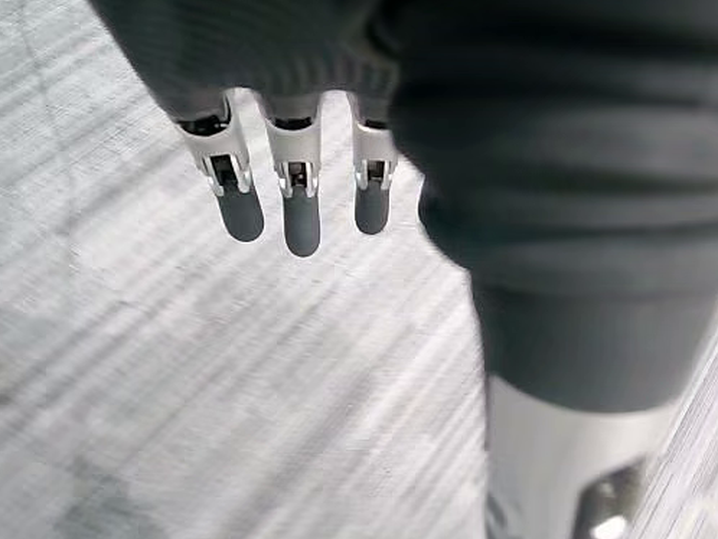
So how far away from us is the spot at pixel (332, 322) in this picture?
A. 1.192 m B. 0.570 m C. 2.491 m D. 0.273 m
B. 0.570 m
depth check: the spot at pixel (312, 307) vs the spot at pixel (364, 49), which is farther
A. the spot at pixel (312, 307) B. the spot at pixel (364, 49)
A. the spot at pixel (312, 307)
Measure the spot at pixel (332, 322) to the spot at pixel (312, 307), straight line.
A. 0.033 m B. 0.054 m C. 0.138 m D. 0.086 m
A. 0.033 m
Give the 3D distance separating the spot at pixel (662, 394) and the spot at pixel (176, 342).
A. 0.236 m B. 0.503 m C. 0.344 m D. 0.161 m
B. 0.503 m
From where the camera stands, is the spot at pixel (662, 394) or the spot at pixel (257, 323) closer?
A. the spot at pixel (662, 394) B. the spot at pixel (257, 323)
A. the spot at pixel (662, 394)
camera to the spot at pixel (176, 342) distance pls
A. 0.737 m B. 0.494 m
B. 0.494 m
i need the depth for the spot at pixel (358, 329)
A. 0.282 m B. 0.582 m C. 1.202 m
B. 0.582 m
